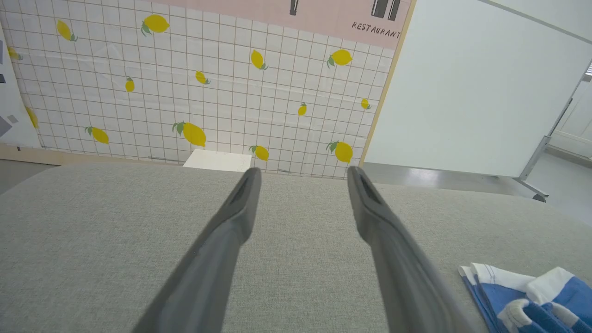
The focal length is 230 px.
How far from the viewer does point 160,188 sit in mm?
320

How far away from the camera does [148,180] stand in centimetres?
33.5

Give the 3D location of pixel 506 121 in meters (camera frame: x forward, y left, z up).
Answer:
(1.164, -1.134, 0.192)

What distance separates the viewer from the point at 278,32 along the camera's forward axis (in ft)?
2.34

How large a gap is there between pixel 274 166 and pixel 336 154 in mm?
259

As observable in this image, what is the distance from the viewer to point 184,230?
0.25 meters

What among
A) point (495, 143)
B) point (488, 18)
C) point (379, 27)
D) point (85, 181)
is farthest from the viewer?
point (495, 143)

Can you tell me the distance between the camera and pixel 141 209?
27.5cm

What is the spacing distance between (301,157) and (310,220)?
0.64 metres

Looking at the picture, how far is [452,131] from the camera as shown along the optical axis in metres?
1.16

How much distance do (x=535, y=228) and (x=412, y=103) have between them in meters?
0.80

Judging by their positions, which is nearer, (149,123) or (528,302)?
(528,302)

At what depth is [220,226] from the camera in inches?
2.96

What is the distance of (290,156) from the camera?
0.92 m

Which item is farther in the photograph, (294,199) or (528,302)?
(294,199)

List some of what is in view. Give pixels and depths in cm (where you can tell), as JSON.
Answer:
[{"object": "lemon-patterned tiled wall", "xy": [185, 92], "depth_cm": 77.0}, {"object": "shorts", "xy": [522, 296]}]

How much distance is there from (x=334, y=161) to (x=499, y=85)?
0.92 m

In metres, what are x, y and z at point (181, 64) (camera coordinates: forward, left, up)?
(0.728, 0.363, 0.301)
